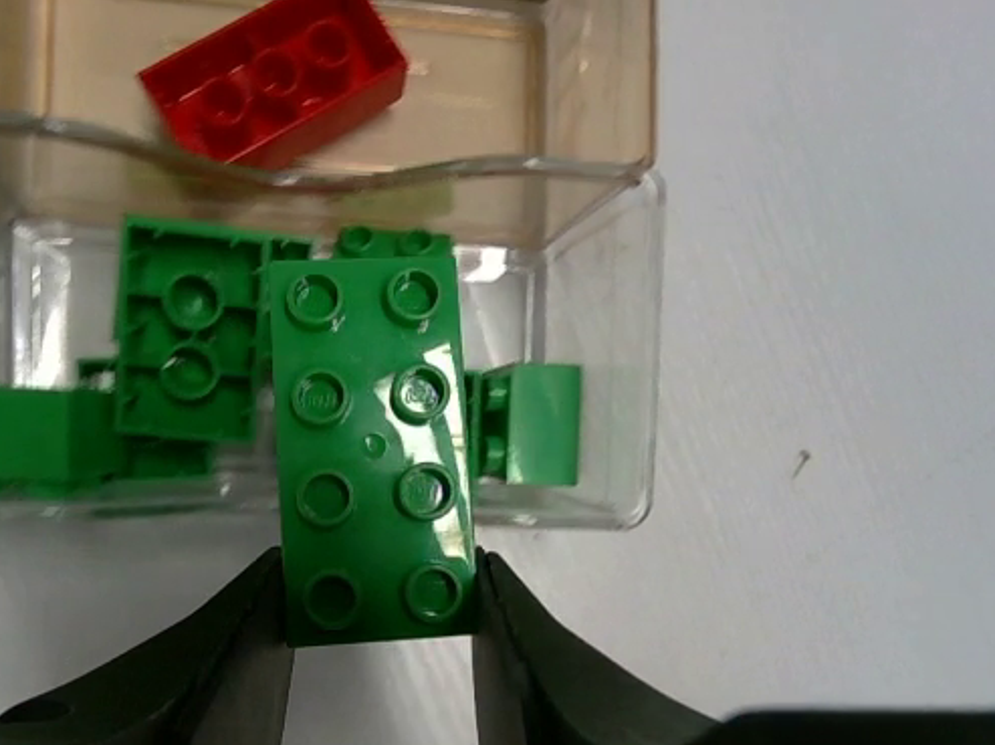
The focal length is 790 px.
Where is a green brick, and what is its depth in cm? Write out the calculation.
Pixel: (370, 416)
Edge pixels: (361, 260), (383, 639)
Apparent span = √((383 - 361)² + (639 - 260)²) = 380 px
Physical span ≈ 6.2 cm
Distance from the camera = focal length × physical span / apparent span = 790 × 6.2 / 380 = 12.9 cm
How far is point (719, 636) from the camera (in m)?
0.248
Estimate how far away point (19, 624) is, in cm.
21.5
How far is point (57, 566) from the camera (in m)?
0.217
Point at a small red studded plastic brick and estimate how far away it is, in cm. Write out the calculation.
Pixel: (307, 65)
Edge pixels: (176, 138), (384, 27)
Apparent span = √((384 - 176)² + (138 - 27)²) = 236 px
Physical span ≈ 6.2 cm
Distance from the camera = focal length × physical span / apparent span = 790 × 6.2 / 236 = 20.8 cm
